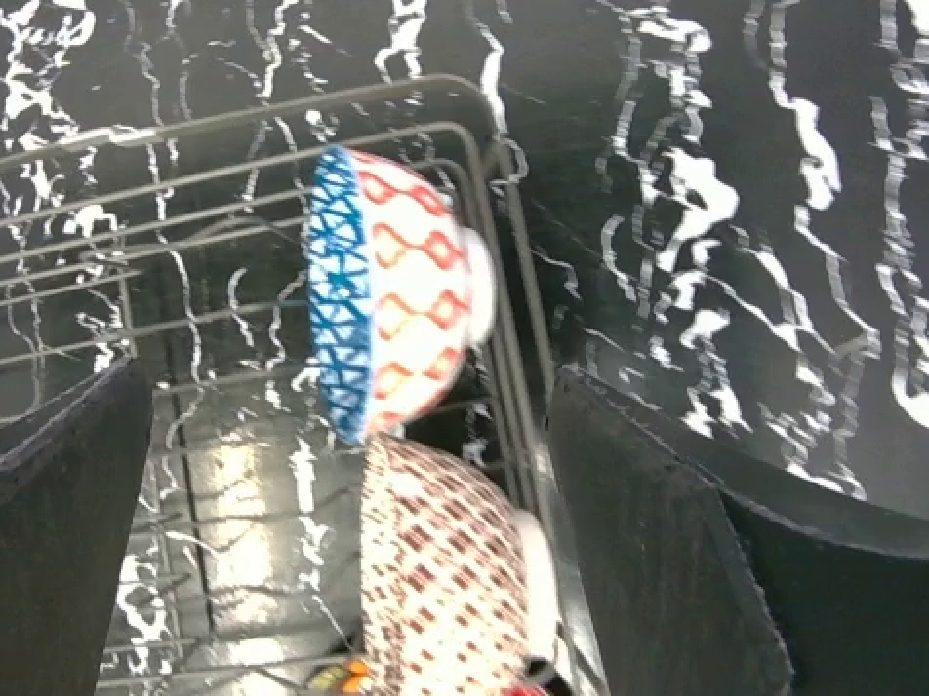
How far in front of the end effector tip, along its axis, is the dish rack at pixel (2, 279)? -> That'd be 7.8 in.
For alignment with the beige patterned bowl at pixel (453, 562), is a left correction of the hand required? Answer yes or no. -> no
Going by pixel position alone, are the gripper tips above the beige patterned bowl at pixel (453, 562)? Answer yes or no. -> Yes.
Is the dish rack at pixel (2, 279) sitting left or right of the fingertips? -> I'd say left.
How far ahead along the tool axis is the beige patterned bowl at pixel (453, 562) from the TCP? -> The beige patterned bowl at pixel (453, 562) is 0.4 in ahead.
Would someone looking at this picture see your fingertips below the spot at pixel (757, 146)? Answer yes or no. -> Yes.
